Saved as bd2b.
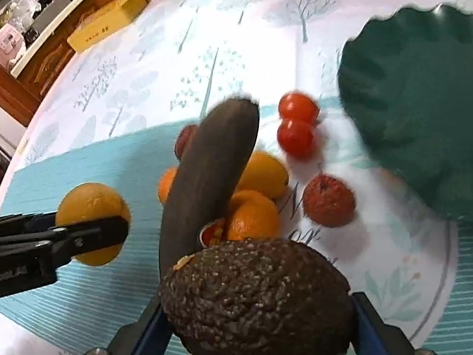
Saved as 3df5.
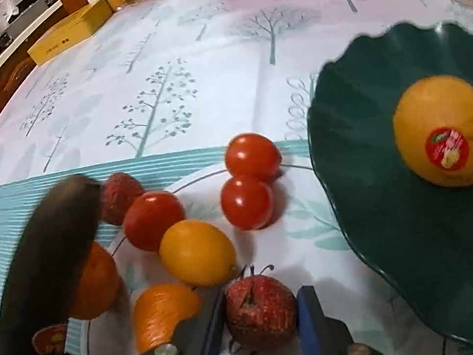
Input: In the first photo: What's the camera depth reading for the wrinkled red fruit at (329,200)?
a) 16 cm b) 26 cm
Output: a)
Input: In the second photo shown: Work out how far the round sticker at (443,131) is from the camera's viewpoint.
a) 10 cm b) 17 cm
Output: a)
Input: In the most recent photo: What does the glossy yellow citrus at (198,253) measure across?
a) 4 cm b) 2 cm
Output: a)
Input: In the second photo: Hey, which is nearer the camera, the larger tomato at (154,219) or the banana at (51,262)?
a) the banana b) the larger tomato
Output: a)
